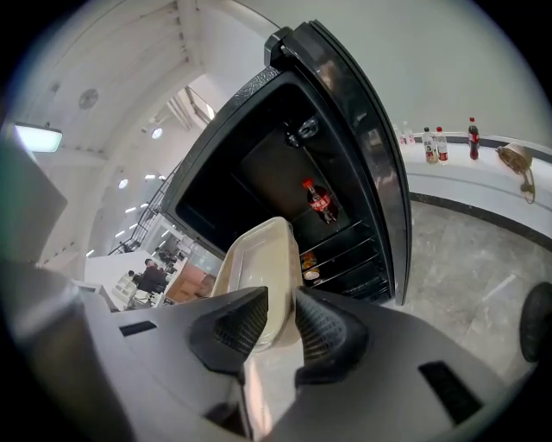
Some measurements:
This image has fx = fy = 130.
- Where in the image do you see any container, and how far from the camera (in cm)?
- (x=260, y=263), 17cm
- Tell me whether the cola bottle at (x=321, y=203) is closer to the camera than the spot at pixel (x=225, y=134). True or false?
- false
